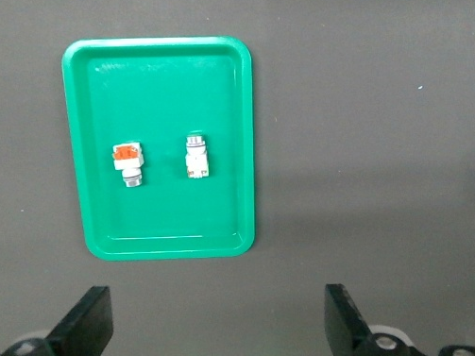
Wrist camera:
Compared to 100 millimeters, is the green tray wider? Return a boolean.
true
